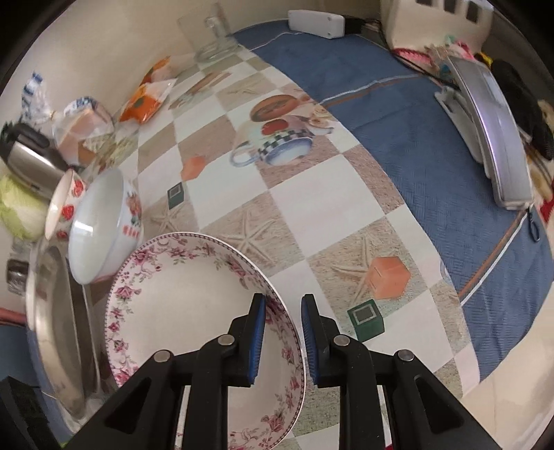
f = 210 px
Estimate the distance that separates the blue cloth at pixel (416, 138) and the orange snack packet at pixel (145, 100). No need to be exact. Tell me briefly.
36 centimeters or so.

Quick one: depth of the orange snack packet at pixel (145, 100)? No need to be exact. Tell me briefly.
Roughly 22 centimeters.

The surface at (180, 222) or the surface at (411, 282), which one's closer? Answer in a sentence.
The nearer one is the surface at (411, 282).

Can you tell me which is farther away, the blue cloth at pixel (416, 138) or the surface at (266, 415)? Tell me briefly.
The blue cloth at pixel (416, 138).

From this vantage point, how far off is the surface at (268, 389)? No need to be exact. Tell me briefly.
Roughly 12 centimeters.

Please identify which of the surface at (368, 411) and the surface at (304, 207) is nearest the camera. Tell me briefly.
the surface at (368, 411)

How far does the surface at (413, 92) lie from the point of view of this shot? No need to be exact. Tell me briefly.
Roughly 16 centimeters from the viewpoint.

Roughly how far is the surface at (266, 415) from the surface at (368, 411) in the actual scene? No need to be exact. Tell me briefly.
roughly 10 centimeters

